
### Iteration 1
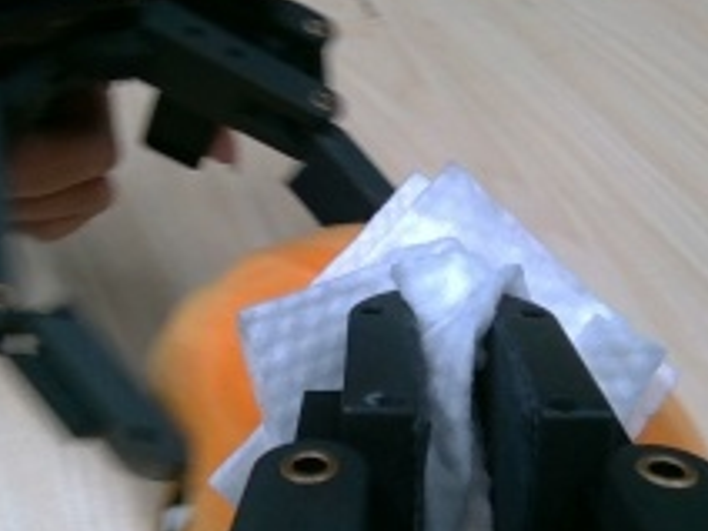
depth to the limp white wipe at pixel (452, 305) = 95 mm
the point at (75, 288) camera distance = 275 mm

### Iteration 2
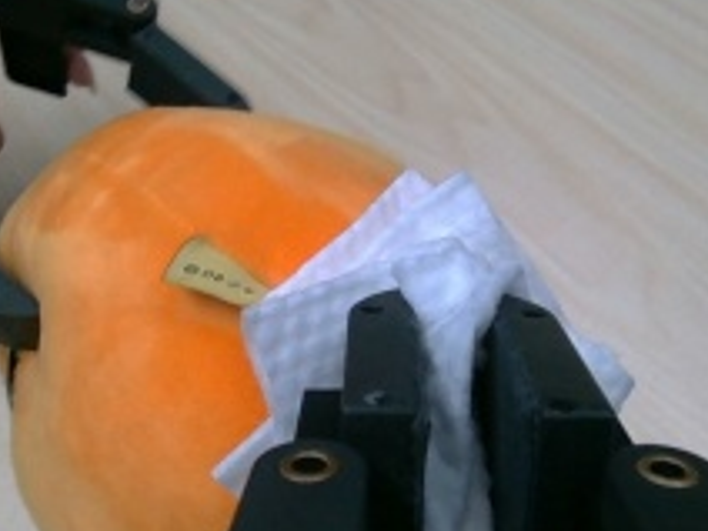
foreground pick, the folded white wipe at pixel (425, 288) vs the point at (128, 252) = the folded white wipe at pixel (425, 288)
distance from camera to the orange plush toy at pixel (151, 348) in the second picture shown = 111 mm

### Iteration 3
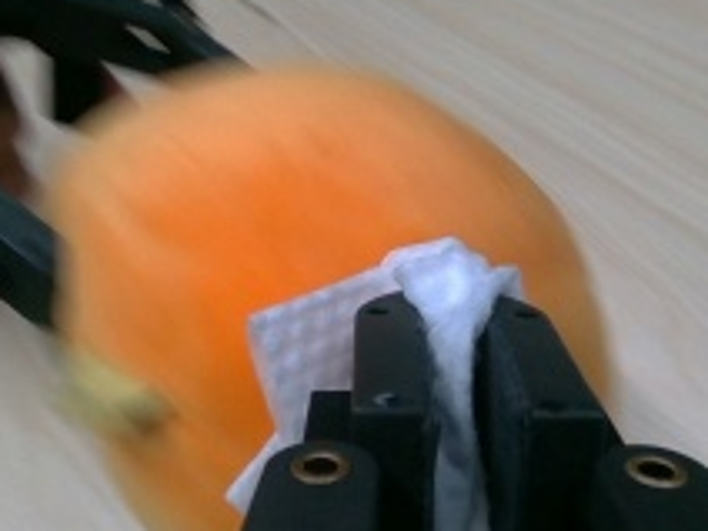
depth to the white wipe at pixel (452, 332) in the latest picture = 94 mm

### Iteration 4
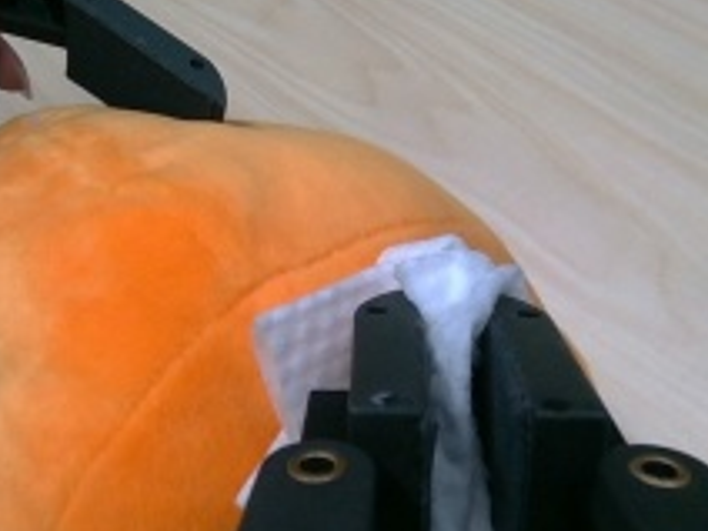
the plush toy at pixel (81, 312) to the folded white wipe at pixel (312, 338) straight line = 41 mm
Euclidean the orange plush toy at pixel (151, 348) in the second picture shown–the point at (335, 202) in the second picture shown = 39 mm
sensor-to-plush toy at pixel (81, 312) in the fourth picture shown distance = 114 mm
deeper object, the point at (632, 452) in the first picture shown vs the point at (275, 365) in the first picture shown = the point at (275, 365) in the first picture shown
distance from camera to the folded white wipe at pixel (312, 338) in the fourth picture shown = 96 mm
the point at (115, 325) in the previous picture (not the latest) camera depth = 132 mm
